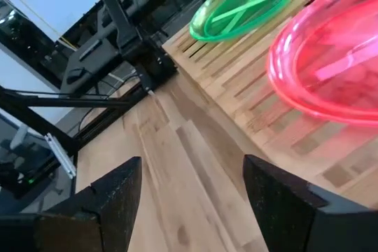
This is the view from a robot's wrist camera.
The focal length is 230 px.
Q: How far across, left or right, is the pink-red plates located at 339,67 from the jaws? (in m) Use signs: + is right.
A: 0.111
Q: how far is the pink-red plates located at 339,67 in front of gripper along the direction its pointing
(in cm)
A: 7.2
